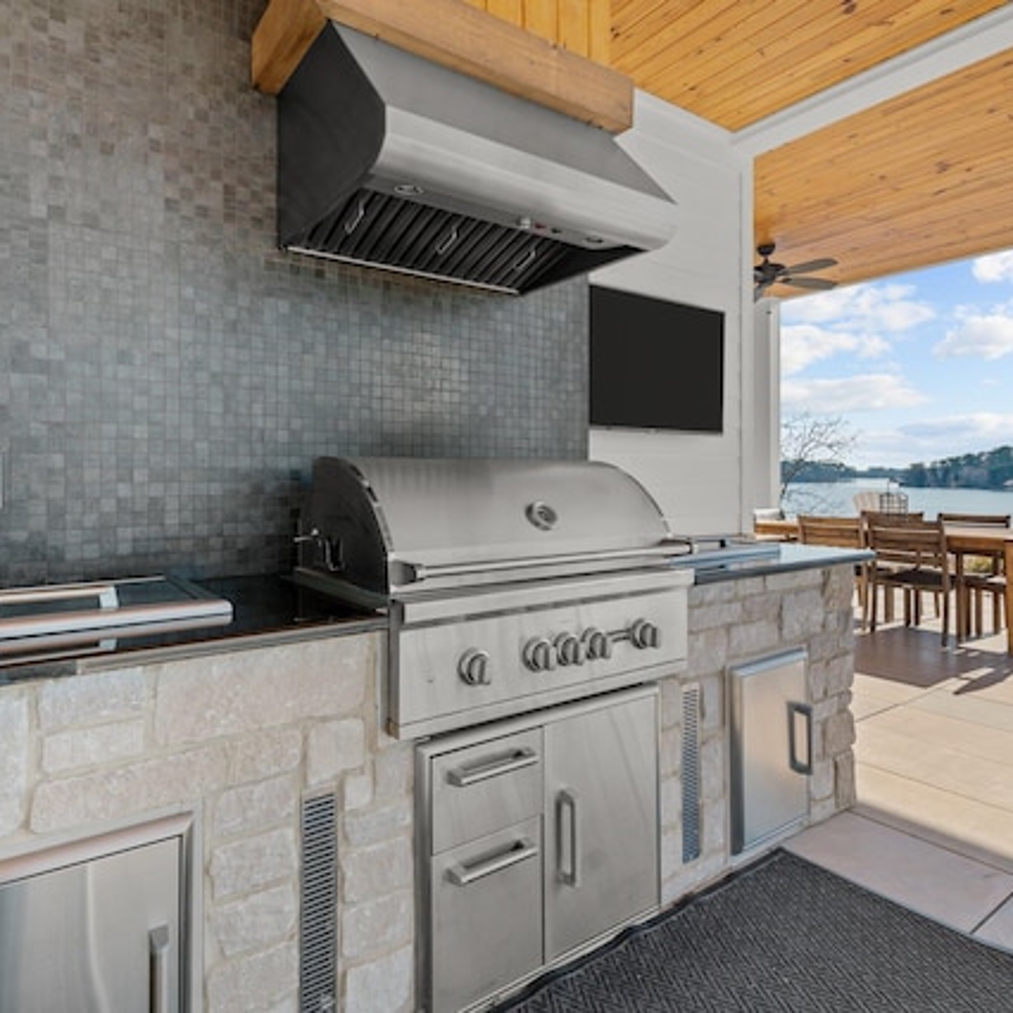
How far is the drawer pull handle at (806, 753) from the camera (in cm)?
226.6
